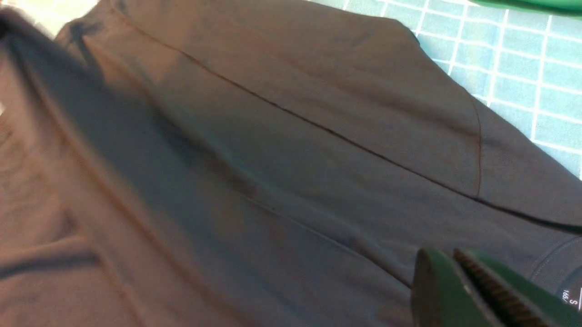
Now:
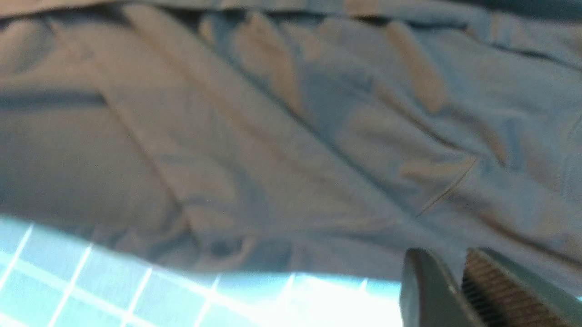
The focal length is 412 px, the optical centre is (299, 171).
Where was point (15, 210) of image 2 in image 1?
out of view
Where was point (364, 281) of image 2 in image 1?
out of view
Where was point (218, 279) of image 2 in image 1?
out of view
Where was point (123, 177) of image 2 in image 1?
out of view
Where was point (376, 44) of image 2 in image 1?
[346, 205]
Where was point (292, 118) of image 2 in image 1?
[282, 269]
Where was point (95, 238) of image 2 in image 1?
out of view
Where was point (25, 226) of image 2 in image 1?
out of view
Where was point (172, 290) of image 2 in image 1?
out of view
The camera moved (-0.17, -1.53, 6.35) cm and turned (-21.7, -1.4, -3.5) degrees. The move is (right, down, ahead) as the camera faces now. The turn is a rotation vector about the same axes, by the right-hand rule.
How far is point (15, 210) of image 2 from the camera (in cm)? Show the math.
Match in image 1: out of view, so can't triangulate
Depth by eye ≈ 31.9 cm
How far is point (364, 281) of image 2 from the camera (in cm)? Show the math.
Match in image 1: out of view, so can't triangulate
Depth by eye ≈ 30.0 cm
